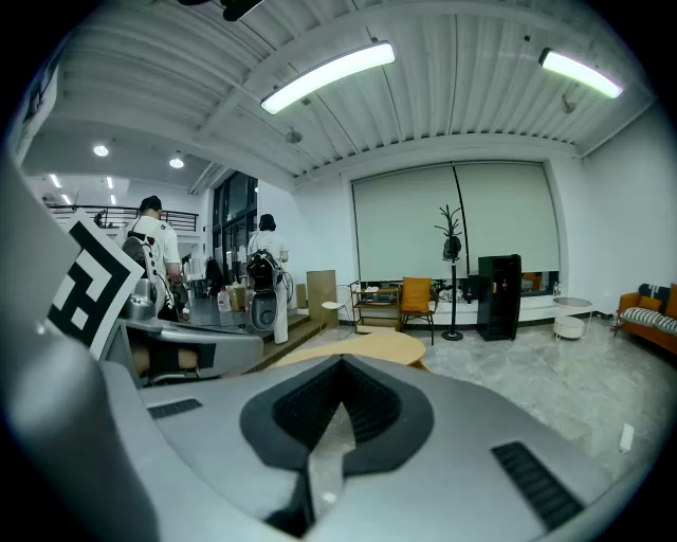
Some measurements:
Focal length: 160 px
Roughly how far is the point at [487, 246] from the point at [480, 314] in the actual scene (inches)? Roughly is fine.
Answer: 40 in
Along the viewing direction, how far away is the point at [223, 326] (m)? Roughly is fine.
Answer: 2.05 m
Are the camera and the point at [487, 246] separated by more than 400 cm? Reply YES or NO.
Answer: NO
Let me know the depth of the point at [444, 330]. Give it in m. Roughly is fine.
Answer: 2.06 m
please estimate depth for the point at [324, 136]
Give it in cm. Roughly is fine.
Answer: 186 cm
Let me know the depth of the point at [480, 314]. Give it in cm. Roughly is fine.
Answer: 172 cm
